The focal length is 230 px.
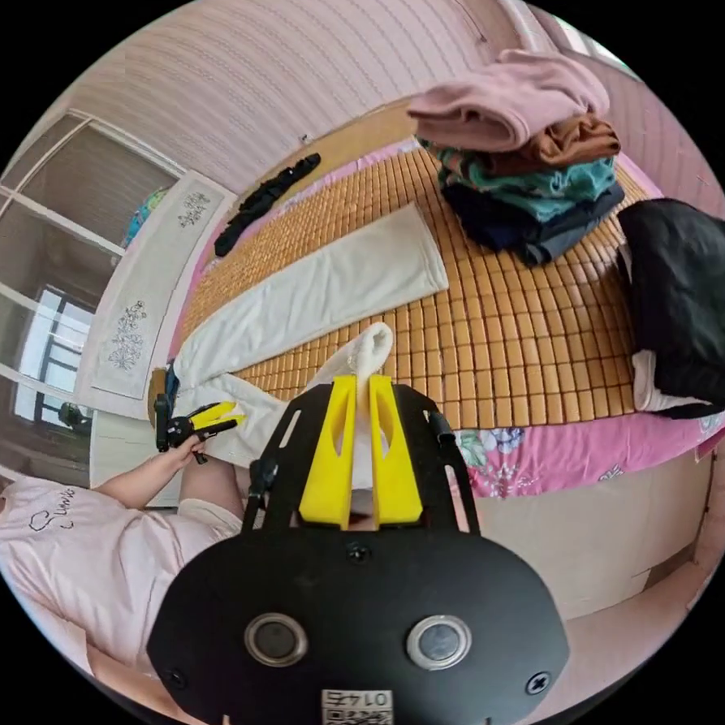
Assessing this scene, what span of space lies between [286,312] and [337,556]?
0.718 metres

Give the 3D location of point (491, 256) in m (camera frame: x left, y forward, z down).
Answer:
(-0.283, 0.425, -0.233)

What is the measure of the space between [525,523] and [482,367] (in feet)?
2.940

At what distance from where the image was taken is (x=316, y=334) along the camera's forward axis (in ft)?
1.926

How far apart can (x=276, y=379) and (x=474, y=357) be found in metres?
0.516

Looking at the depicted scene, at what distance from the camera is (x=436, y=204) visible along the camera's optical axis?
1.805 feet

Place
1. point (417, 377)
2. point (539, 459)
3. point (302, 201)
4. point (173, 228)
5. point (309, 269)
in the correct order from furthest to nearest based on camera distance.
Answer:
point (173, 228) → point (302, 201) → point (309, 269) → point (417, 377) → point (539, 459)

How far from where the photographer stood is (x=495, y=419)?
0.346 metres

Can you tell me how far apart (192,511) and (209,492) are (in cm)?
10.0

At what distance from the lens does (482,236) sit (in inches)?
16.46

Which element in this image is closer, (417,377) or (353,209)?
(417,377)

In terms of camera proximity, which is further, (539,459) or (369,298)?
(369,298)

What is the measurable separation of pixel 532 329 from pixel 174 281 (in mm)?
2295

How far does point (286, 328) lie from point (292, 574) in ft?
2.216

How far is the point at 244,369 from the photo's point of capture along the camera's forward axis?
70.9 cm

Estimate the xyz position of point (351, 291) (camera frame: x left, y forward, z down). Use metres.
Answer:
(0.027, 0.573, -0.185)

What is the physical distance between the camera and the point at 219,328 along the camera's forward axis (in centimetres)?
84.8

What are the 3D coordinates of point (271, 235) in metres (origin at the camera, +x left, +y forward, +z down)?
(0.456, 1.004, -0.652)

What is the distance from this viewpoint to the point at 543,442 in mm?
294

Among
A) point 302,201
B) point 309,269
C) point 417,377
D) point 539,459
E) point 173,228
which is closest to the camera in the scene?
point 539,459

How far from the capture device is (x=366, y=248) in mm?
594

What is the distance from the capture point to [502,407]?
34.4 centimetres

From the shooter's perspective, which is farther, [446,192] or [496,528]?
[496,528]
